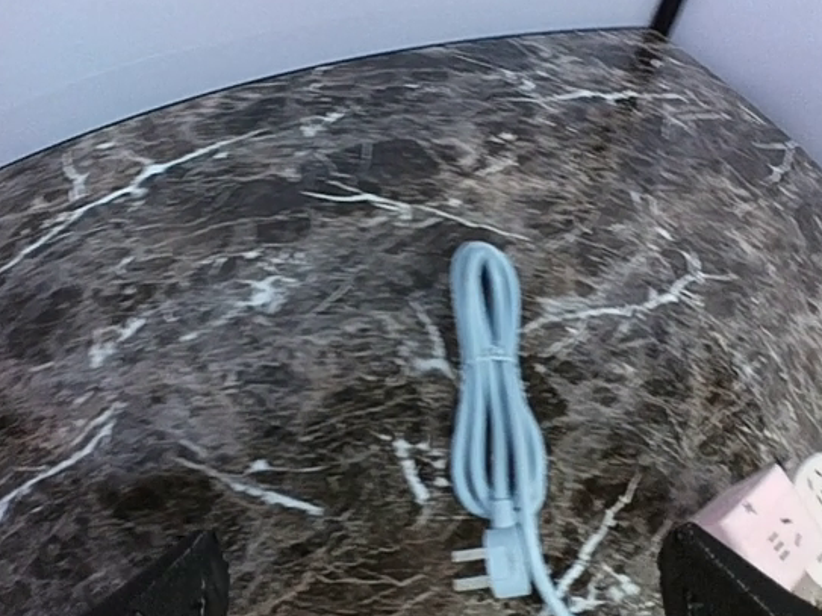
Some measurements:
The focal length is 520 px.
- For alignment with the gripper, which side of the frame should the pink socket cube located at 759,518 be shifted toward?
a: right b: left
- b
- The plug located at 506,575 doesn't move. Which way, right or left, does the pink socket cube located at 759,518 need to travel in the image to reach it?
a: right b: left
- b
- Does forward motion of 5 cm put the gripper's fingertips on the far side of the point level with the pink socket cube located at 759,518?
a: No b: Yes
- a
